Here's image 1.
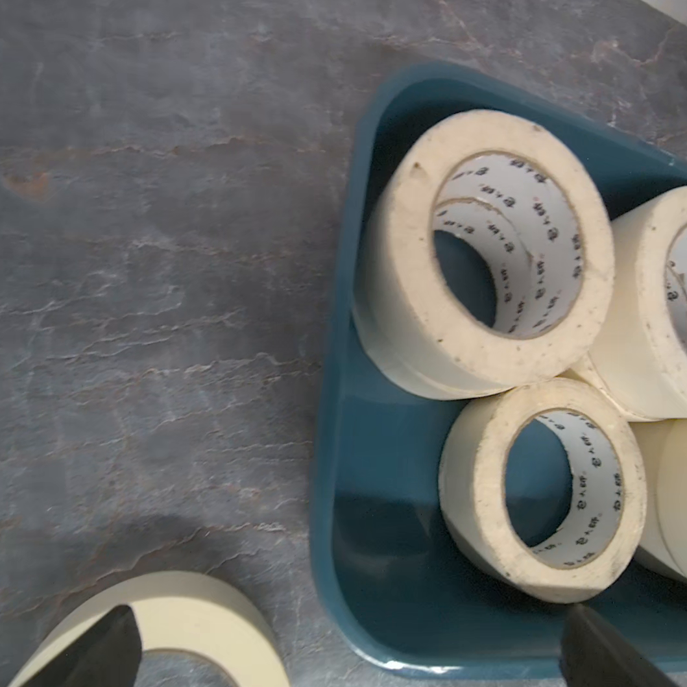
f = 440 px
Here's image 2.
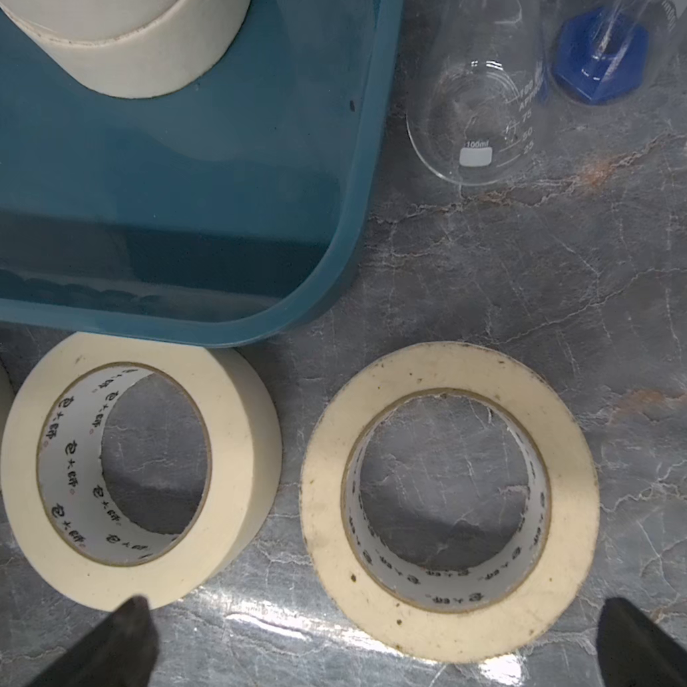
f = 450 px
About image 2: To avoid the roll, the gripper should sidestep left.
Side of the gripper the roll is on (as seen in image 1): right
